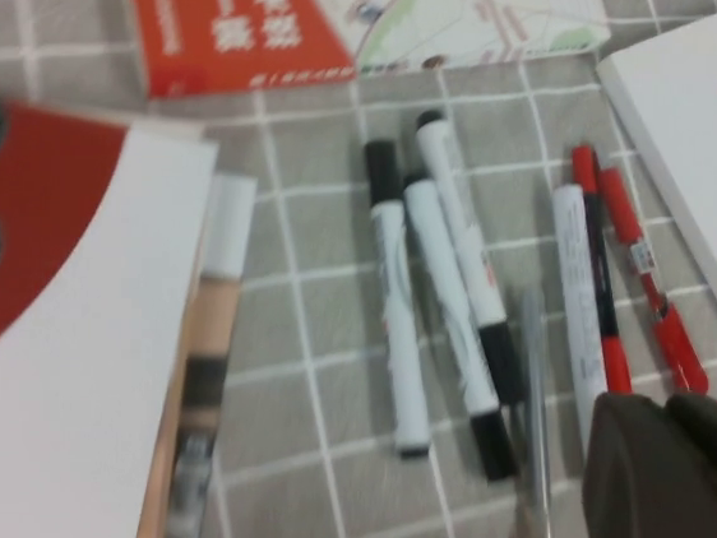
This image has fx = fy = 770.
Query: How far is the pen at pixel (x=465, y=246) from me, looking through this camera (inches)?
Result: The pen at pixel (x=465, y=246) sits about 14.2 inches away.
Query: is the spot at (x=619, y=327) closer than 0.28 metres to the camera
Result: nope
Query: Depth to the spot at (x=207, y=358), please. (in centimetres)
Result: Around 32.5 centimetres.
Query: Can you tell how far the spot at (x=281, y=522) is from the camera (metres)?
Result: That's 0.318 metres.
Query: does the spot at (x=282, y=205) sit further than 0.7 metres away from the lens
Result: nope
